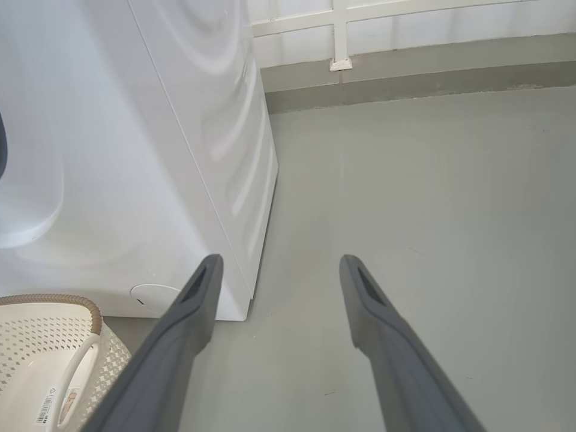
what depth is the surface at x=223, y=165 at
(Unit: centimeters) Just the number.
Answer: 36.8
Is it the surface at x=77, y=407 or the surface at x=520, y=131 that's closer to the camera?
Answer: surface at x=77, y=407
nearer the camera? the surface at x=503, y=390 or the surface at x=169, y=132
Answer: surface at x=169, y=132
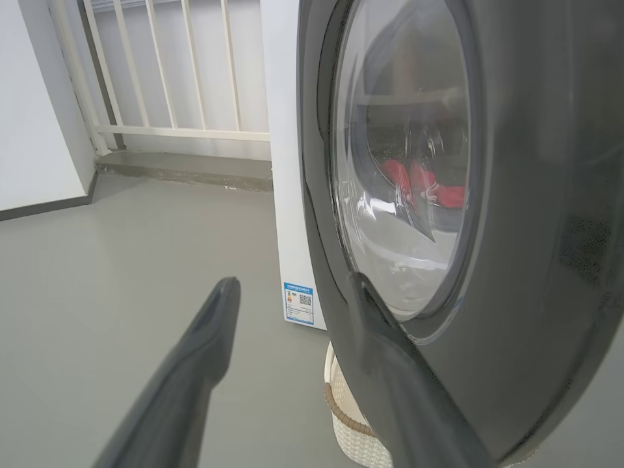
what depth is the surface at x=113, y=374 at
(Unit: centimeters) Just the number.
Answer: 61.9
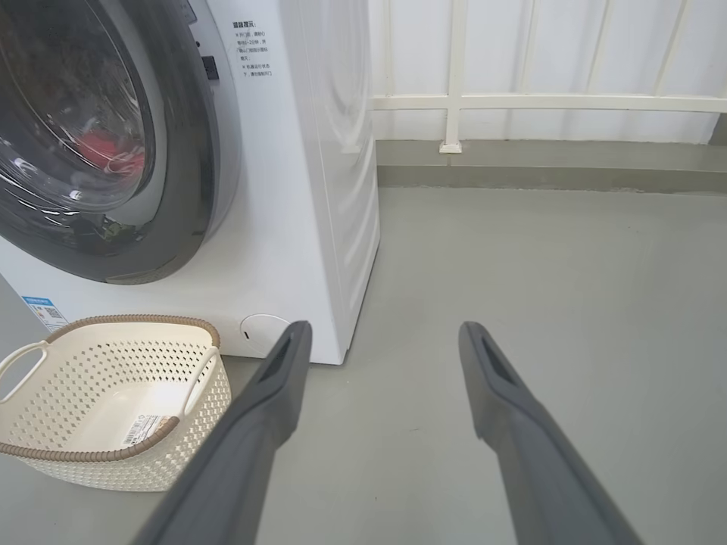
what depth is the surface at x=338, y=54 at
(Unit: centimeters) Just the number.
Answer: 47.9
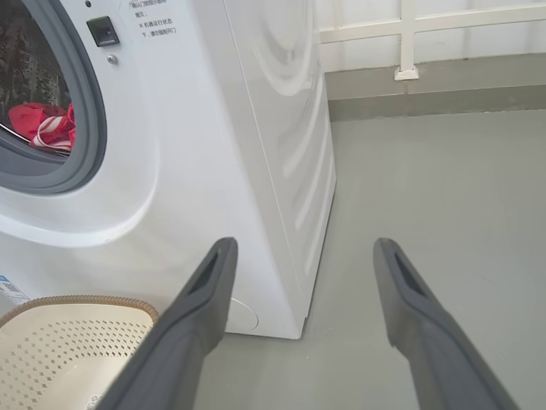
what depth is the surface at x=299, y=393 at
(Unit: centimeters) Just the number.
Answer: 46.8
